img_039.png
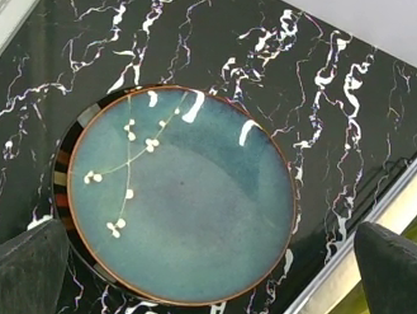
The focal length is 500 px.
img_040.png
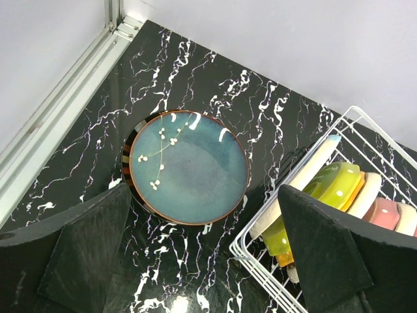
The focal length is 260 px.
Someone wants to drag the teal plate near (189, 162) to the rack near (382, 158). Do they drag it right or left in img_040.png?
right
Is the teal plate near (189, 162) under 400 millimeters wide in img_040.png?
yep
